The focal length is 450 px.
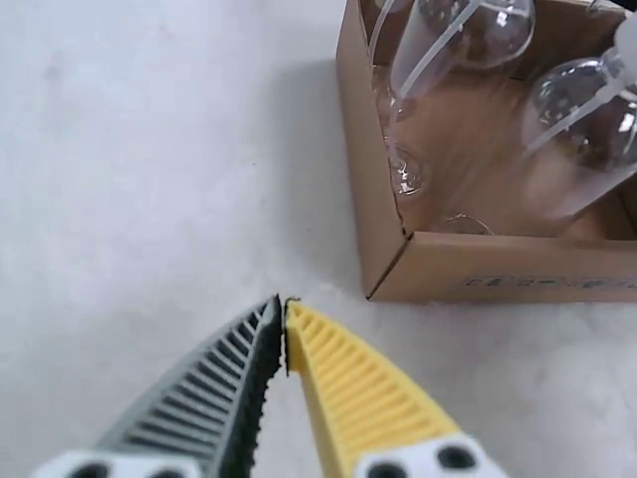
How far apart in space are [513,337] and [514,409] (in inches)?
1.22

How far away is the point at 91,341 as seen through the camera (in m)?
0.16

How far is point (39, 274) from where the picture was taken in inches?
6.90

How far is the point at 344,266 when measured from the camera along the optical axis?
0.20 metres

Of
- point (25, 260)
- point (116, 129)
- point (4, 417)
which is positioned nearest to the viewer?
point (4, 417)

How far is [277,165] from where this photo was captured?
0.738 feet

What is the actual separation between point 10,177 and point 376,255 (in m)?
0.16

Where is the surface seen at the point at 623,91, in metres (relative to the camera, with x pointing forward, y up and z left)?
(0.122, 0.041, -0.083)

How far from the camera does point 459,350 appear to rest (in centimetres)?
18.6

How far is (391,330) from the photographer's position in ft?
0.61

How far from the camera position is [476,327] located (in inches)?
7.59

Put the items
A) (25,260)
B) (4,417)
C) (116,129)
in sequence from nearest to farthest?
(4,417) < (25,260) < (116,129)

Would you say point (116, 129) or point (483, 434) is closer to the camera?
point (483, 434)

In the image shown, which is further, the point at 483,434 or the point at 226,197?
the point at 226,197

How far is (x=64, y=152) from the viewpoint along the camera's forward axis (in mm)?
209

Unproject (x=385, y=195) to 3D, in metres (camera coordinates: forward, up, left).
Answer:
(0.168, 0.017, -0.025)

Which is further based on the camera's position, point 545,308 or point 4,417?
point 545,308

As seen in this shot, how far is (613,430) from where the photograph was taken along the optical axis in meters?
0.18

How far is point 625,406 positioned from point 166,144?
0.23m

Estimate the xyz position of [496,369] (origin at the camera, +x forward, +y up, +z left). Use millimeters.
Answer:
(184, -53, -72)

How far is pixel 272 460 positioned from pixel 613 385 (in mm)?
145

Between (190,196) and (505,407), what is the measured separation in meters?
0.16

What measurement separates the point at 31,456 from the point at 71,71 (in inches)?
7.47
